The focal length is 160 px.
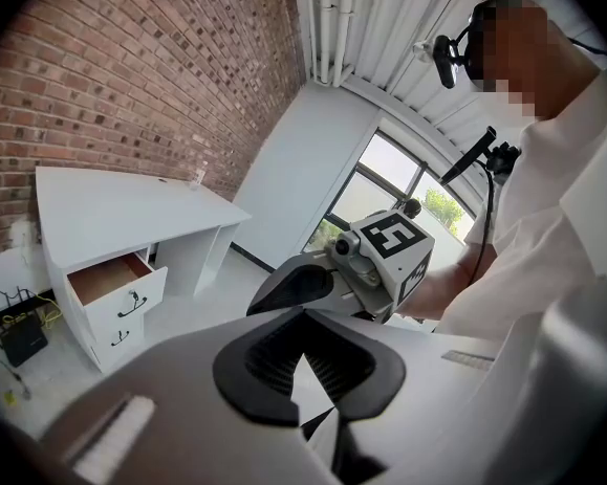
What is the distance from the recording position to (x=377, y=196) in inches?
90.06

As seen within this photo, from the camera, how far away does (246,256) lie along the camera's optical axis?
91.58 inches

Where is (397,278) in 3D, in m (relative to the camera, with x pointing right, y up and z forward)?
(0.073, -0.029, 0.111)

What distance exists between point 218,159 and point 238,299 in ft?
4.75

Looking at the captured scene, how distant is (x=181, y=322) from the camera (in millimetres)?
930

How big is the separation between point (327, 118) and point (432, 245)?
242.1 centimetres

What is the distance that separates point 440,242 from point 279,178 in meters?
2.96

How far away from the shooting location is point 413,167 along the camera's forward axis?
2124 millimetres

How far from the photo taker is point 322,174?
2006mm

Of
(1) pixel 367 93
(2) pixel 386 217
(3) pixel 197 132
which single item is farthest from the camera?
(1) pixel 367 93

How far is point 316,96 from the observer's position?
67.89 inches

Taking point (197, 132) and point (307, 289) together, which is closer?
point (307, 289)

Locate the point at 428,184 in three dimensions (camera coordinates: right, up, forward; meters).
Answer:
(2.096, 0.936, 2.133)

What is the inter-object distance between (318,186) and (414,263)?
2090 millimetres

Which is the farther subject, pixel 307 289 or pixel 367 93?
pixel 367 93

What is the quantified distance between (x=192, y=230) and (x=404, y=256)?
81.2 centimetres

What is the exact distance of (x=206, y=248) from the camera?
106.2 cm

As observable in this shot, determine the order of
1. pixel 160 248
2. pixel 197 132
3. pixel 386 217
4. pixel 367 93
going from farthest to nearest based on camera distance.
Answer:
pixel 367 93 > pixel 160 248 > pixel 197 132 > pixel 386 217

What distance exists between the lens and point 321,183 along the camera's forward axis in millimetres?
2039

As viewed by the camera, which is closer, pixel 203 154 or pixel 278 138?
pixel 203 154

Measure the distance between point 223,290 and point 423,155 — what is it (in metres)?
3.34

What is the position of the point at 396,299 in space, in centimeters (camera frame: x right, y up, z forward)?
(8.2, -5.1, 12.5)

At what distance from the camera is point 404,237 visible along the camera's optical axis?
130mm
